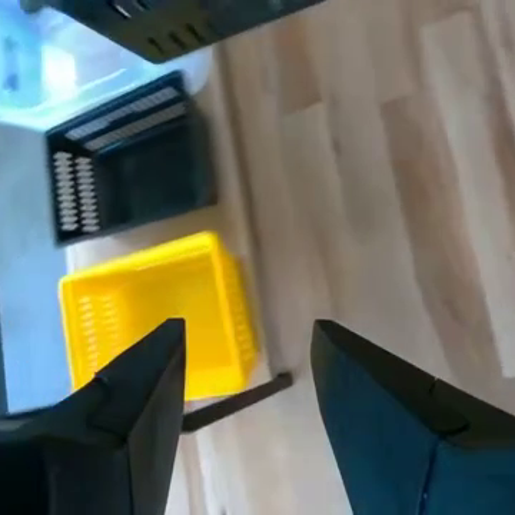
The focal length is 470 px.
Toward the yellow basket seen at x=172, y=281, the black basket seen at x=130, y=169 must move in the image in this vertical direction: down.
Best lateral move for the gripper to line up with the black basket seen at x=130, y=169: left.
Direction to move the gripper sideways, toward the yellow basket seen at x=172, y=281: left.
